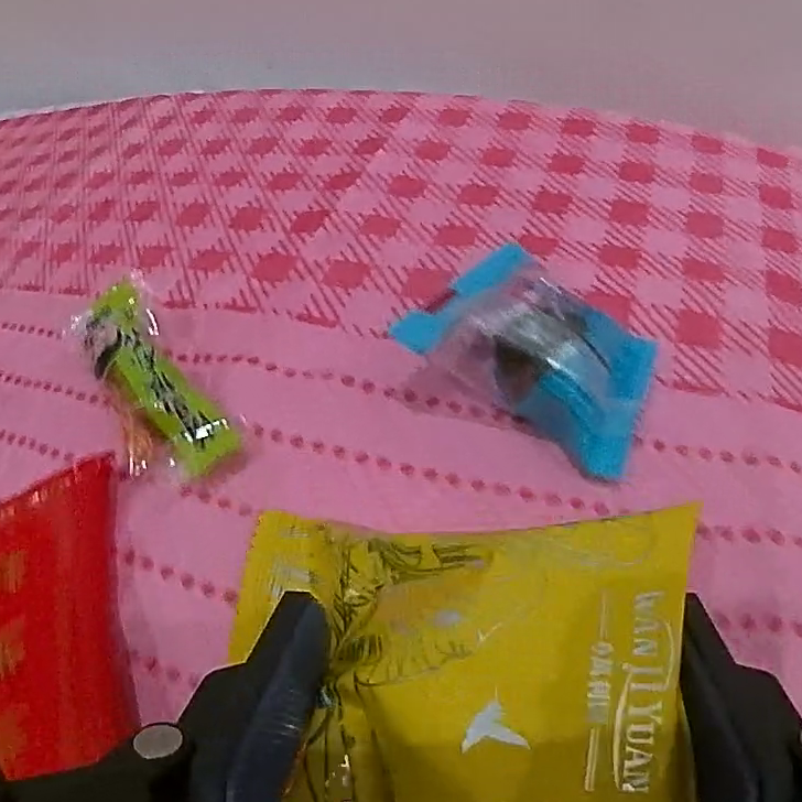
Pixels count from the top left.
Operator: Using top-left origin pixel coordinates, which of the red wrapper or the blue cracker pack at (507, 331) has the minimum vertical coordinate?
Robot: the blue cracker pack
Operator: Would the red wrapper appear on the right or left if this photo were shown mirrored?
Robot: right
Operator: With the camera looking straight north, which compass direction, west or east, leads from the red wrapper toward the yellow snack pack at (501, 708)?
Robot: east
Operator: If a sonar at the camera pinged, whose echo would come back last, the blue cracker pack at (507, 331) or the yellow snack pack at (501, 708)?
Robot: the blue cracker pack
